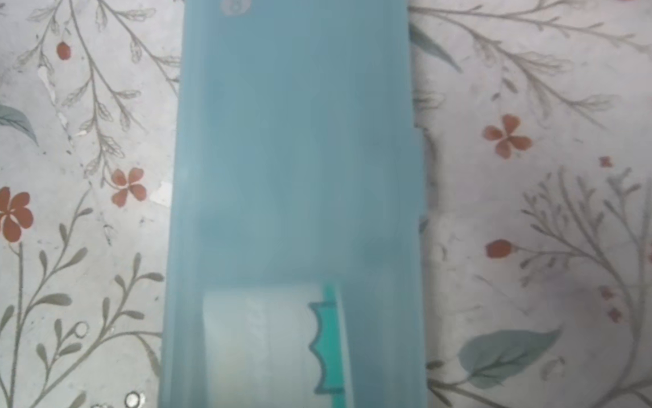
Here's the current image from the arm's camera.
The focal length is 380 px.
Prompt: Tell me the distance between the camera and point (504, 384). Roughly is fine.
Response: 122 mm

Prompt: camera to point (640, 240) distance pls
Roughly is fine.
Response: 136 mm

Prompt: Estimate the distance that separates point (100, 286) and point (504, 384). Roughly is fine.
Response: 136 mm

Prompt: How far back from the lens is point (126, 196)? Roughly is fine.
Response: 133 mm

